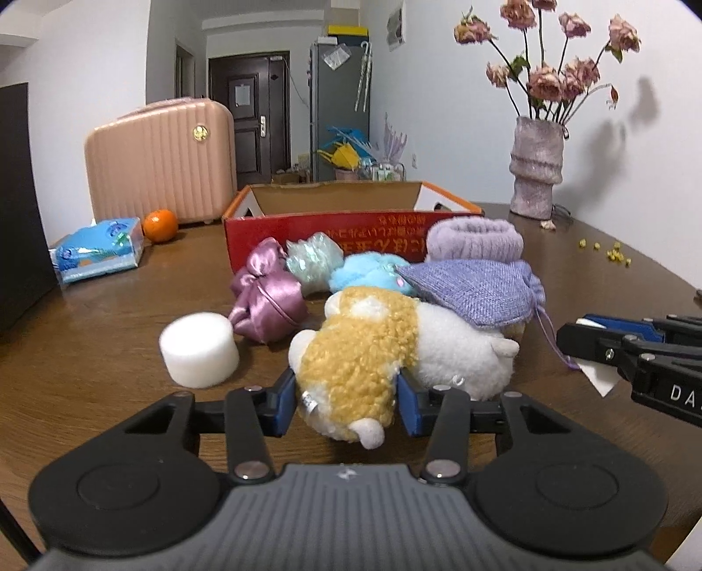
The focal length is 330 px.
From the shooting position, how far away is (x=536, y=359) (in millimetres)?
243

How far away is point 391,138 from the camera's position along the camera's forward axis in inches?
88.47

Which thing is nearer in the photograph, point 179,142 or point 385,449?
point 385,449

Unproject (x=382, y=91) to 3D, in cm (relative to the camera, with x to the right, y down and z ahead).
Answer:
(27.5, -165.9, 232.0)

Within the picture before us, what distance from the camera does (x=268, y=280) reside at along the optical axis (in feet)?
0.858

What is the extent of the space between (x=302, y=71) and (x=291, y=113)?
2.166 ft

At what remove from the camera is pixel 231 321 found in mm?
250

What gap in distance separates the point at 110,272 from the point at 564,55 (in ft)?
3.820

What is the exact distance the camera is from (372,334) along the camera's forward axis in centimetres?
14.8

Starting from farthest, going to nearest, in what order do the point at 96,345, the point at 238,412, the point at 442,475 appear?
the point at 96,345, the point at 238,412, the point at 442,475

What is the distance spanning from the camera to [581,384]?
0.211 m

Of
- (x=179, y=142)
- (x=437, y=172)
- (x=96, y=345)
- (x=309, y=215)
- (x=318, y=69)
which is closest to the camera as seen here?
(x=96, y=345)

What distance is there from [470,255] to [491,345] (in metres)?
0.107

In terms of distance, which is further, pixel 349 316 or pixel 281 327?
pixel 281 327

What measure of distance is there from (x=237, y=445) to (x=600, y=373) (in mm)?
175

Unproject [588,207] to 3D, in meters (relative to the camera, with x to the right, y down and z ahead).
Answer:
(0.642, -0.231, 0.689)

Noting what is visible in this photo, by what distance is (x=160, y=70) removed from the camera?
2076mm

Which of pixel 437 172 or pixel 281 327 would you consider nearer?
pixel 281 327

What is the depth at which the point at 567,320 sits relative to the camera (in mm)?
296

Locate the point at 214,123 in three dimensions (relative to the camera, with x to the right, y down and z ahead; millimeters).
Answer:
(-233, -295, 480)

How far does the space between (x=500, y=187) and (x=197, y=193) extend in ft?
3.437

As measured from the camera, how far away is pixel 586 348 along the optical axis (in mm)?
137

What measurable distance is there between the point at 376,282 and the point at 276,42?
15.769 ft
